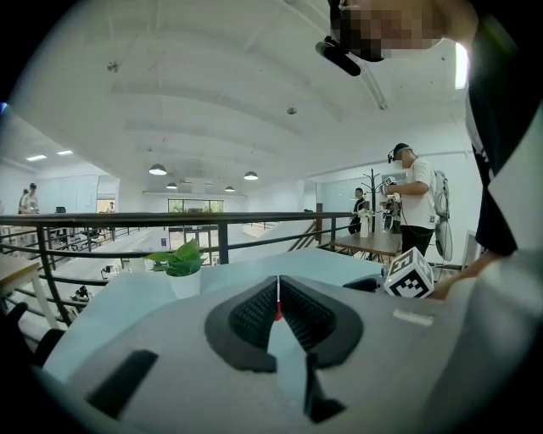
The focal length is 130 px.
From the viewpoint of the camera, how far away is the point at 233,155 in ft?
16.857

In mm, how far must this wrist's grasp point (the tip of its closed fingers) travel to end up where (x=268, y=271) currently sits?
522

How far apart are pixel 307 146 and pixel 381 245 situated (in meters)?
4.017

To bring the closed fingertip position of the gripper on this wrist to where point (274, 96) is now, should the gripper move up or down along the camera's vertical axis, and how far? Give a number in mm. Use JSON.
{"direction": "up", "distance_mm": 2875}

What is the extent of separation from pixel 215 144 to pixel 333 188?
503.7 centimetres

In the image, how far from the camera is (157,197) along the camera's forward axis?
4888mm

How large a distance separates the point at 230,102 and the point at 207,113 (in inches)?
30.02

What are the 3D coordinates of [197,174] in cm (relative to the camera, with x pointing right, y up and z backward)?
(-387.2, 202.6, -562.6)

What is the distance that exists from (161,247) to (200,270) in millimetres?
8465

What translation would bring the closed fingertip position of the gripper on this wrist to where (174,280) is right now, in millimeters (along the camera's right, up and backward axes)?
(-289, -129, -170)

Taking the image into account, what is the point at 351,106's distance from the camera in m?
2.335

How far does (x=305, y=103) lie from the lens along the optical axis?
2594 mm

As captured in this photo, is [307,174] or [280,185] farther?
[280,185]

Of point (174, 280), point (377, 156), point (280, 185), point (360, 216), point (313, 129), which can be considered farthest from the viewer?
point (280, 185)

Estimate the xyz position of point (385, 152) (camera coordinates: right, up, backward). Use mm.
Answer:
(2515, 1441, -2219)

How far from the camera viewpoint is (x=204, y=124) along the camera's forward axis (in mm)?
3141

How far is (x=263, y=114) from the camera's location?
10.001ft

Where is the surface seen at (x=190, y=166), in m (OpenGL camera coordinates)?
(-3.997, 2.284, -5.184)

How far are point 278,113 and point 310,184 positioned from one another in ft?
11.212

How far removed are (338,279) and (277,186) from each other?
5.130 m

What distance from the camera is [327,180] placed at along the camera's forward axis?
17.055ft

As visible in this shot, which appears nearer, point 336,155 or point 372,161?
point 372,161

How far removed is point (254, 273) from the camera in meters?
0.556

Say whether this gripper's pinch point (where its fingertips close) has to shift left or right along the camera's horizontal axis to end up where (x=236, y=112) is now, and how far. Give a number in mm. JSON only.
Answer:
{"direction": "left", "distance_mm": 1040}

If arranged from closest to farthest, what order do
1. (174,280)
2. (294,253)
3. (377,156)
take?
(174,280), (294,253), (377,156)

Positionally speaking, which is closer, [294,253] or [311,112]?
[294,253]

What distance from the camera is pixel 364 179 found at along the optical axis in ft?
13.653
